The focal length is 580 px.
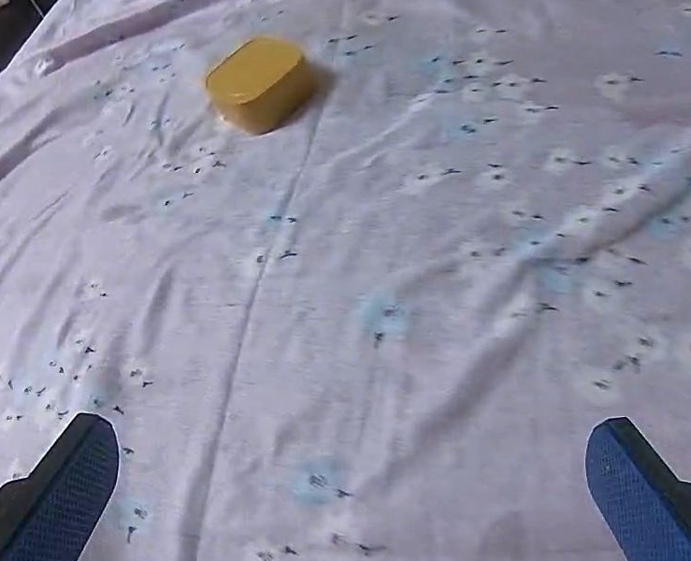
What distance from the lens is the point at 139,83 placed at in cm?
47.5

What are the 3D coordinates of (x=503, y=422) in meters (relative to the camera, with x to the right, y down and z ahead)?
(0.067, 0.061, 0.235)

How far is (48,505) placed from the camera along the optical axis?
0.084m

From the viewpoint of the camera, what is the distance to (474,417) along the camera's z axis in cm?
23.9

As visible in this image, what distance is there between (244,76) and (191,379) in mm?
209

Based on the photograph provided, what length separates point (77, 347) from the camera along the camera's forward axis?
327mm

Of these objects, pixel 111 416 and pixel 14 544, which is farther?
pixel 111 416

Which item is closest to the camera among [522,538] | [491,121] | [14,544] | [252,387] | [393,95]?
[14,544]

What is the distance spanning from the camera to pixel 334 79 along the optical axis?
15.35 inches

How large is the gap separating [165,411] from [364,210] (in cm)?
15.3

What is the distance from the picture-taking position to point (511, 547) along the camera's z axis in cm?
20.5

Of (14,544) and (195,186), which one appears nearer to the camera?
(14,544)

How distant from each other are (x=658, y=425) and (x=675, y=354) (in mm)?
34

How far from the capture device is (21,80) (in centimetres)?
57.2

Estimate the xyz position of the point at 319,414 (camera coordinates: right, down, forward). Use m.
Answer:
(-0.012, 0.062, 0.262)

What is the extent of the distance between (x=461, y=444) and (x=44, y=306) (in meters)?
0.286

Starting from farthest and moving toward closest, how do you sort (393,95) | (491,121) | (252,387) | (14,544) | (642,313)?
(393,95)
(491,121)
(252,387)
(642,313)
(14,544)

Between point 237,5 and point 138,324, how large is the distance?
34.1 cm

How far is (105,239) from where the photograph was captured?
0.372 meters

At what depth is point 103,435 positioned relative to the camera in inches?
4.21

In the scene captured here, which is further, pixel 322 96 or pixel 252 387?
pixel 322 96

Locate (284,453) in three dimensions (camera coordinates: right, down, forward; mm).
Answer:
(-28, 80, 256)

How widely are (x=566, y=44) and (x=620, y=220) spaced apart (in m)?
0.153
